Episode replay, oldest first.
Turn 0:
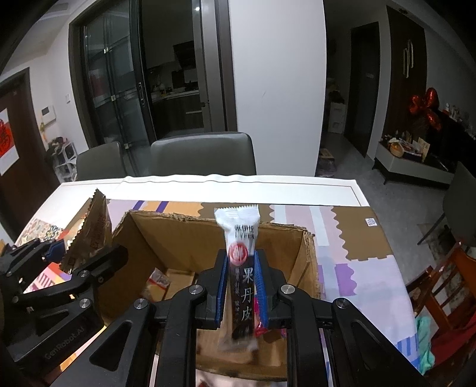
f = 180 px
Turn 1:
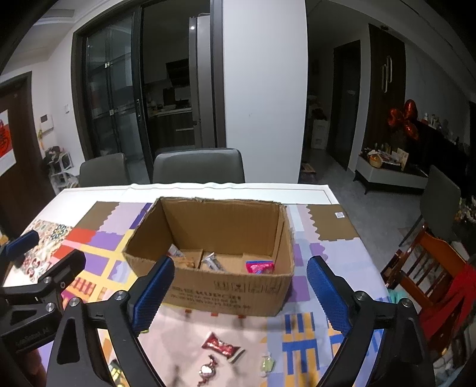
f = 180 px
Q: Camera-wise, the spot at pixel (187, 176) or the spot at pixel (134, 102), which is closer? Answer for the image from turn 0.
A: spot at pixel (187, 176)
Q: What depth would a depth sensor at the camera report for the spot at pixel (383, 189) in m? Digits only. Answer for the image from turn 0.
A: 1.6
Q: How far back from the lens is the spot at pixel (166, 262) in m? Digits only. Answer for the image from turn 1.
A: 0.1
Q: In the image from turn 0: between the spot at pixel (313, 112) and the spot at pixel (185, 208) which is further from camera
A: spot at pixel (313, 112)
